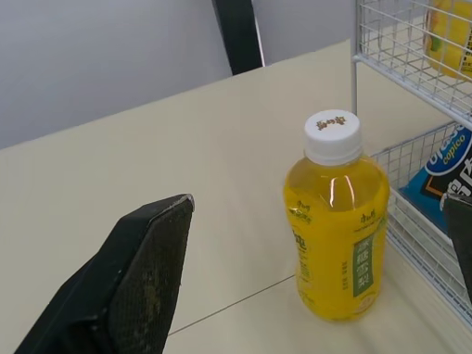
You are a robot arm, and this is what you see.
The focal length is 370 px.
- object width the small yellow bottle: 0.057m
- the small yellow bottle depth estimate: 0.194m
